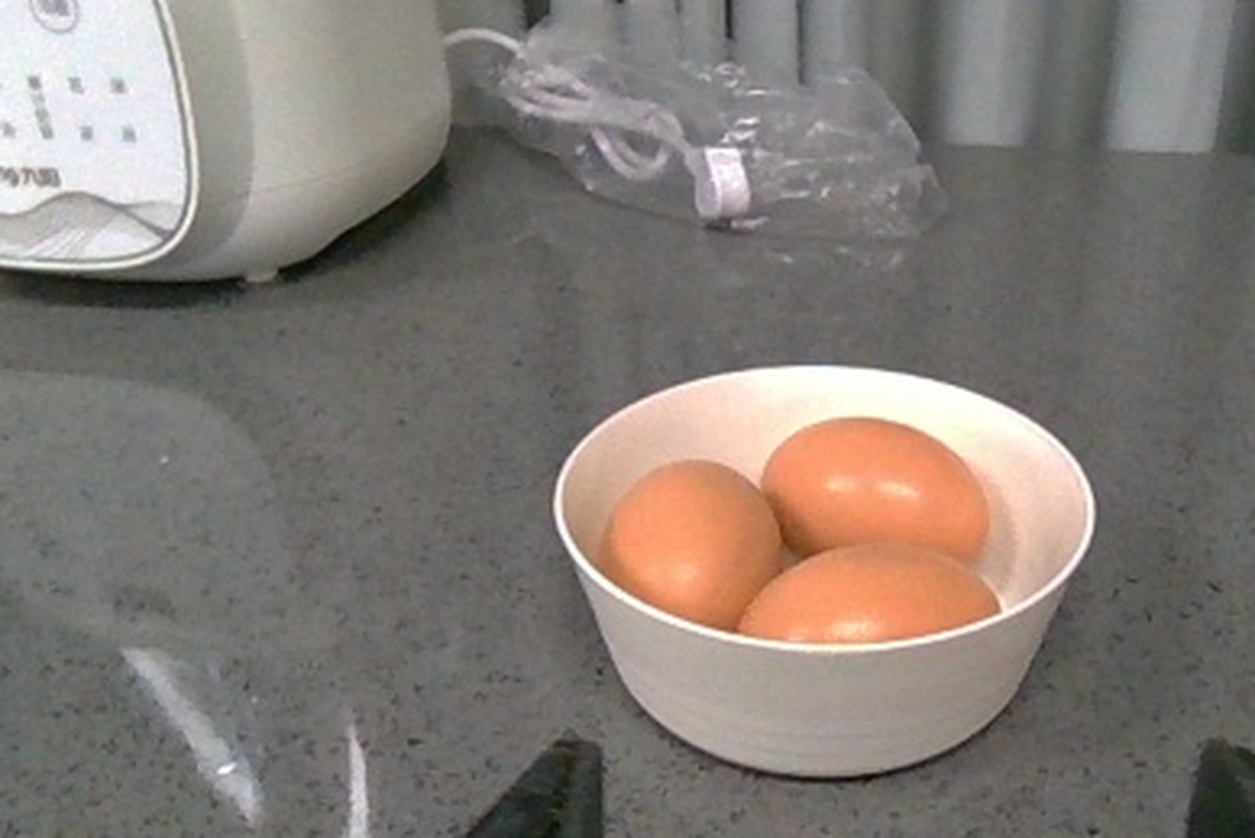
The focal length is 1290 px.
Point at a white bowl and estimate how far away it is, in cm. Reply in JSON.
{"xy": [803, 710], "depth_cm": 25.0}
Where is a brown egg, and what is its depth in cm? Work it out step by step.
Position in the image: (881, 590)
Opposite edges: (761, 593), (991, 593)
Apparent size = 991 - 761 = 230 px
Real size ~ 4.8 cm
Distance = focal length * real size / apparent size = 1290 * 4.8 / 230 = 26.9 cm
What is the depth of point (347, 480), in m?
0.379
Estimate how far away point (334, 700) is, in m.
0.295
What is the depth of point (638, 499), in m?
0.294
